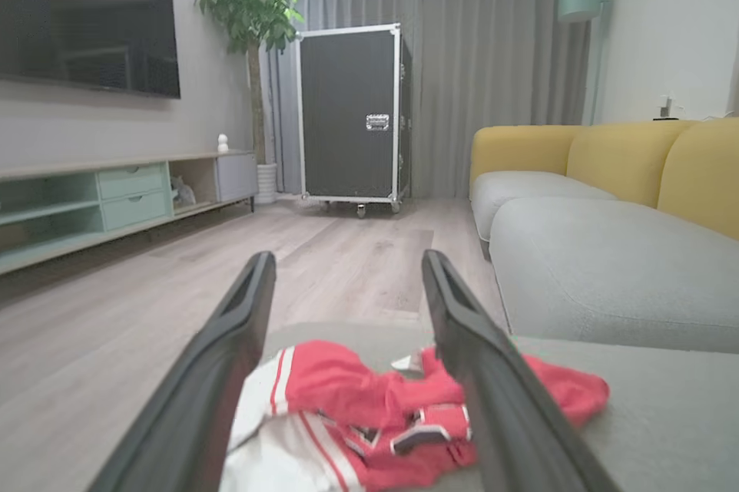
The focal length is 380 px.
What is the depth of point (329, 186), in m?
2.732
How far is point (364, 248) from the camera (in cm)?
205.5
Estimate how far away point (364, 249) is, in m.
2.027
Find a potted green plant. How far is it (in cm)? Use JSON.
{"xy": [254, 1], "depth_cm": 283.6}
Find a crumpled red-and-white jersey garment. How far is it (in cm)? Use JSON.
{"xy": [346, 393], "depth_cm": 28.2}
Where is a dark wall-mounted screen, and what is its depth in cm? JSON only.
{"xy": [70, 17], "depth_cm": 173.9}
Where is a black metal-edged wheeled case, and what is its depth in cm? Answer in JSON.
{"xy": [349, 113], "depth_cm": 257.7}
